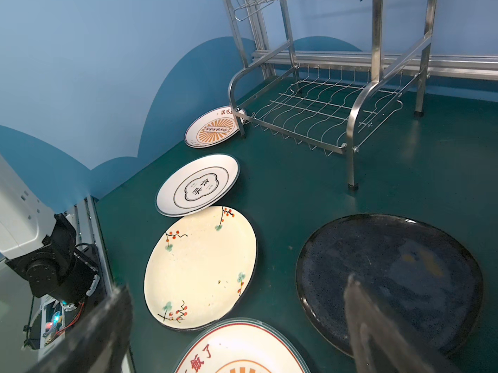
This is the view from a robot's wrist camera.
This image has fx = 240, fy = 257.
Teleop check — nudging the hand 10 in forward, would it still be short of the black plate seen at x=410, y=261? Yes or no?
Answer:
No
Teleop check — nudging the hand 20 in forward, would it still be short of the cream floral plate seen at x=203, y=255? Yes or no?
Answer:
No
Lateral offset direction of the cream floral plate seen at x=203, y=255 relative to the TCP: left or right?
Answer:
Left
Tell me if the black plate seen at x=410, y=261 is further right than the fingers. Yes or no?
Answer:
Yes
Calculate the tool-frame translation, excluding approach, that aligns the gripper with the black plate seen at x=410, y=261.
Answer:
Right by 8.7 in and down by 5.9 in
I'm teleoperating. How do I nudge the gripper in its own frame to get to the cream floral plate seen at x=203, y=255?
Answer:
Left by 1.8 in, down by 9.1 in and forward by 9.1 in
